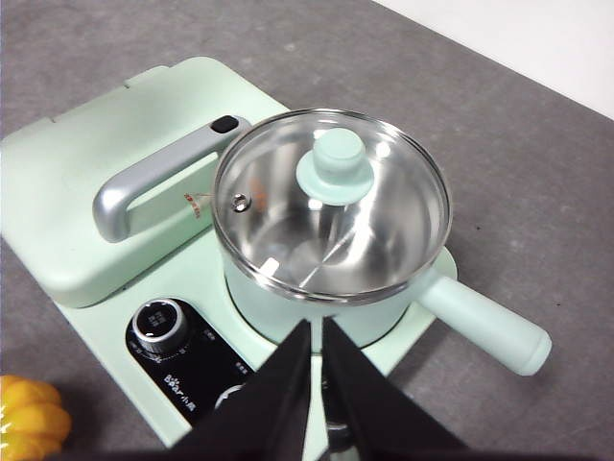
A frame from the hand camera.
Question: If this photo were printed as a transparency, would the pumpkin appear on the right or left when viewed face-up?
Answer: Left

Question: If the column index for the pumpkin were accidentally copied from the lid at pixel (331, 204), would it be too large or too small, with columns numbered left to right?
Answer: Too large

